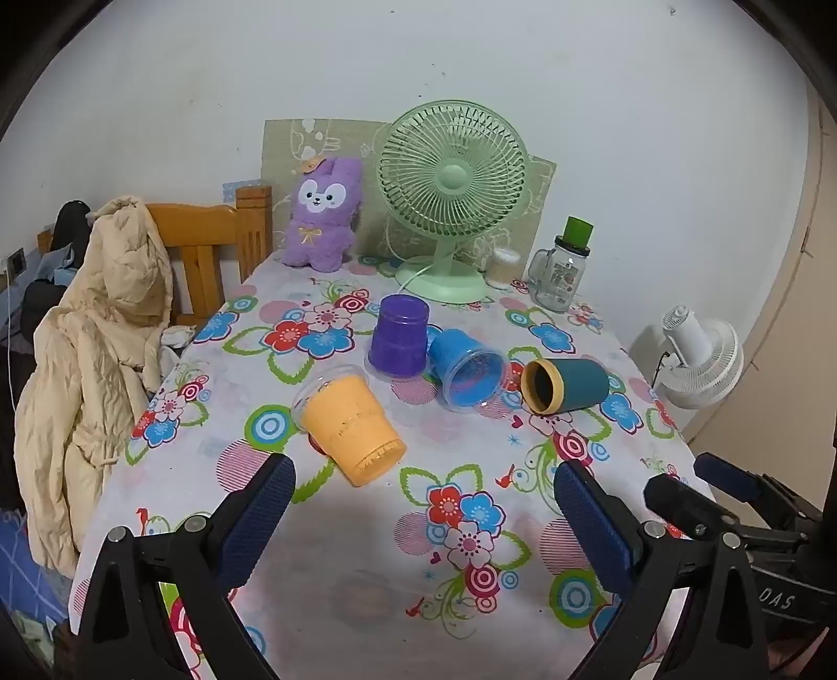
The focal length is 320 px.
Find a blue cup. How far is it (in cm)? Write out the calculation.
Pixel: (463, 386)
Opposite edges: (427, 353), (496, 393)
Size in pixels = √((496 − 427)² + (393 − 353)²) = 80 px
True size ≈ 9.0 cm
Depth = focal length × true size / size in pixels = 320 × 9.0 / 80 = 36.0 cm
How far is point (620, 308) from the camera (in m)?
0.751
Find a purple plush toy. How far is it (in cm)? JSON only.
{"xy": [327, 199], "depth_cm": 50.0}
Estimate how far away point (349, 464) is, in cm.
23.0
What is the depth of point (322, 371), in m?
0.356
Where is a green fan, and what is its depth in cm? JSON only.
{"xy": [451, 163], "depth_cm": 36.0}
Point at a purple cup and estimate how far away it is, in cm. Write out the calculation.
Pixel: (399, 338)
Opposite edges: (393, 377), (411, 295)
Size in pixels = √((411 − 393)² + (377 − 295)²) = 84 px
True size ≈ 9.3 cm
Depth = focal length × true size / size in pixels = 320 × 9.3 / 84 = 35.4 cm
